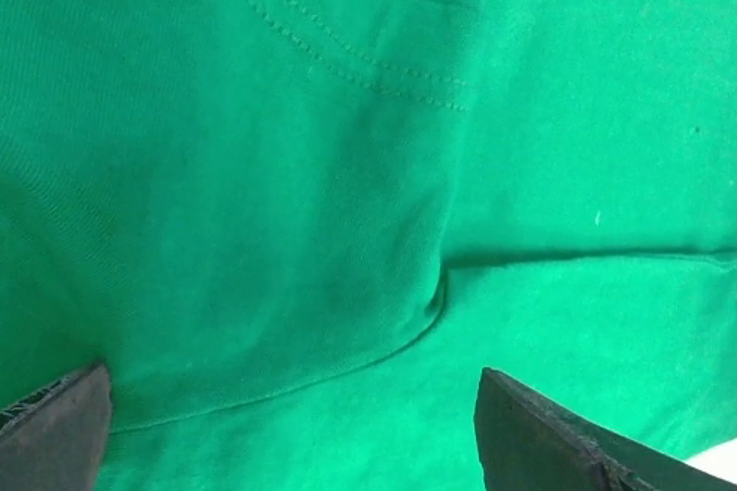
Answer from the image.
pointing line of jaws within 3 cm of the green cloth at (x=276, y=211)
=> Yep.
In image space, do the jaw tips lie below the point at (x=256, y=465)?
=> Nope.
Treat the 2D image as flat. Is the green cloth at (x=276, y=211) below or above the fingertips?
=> Above.
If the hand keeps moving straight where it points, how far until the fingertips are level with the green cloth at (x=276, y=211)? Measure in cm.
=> 3.8
